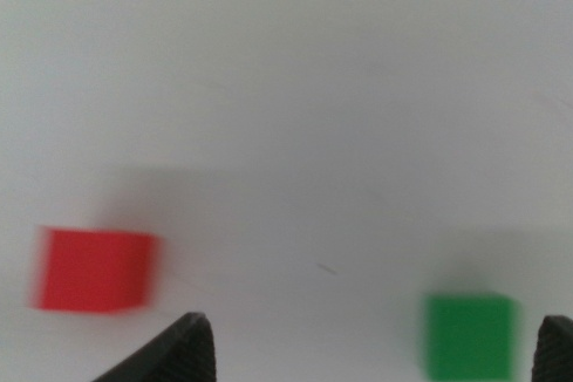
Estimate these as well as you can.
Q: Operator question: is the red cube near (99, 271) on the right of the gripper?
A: No
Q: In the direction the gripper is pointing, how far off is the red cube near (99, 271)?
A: Roughly 157 millimeters.
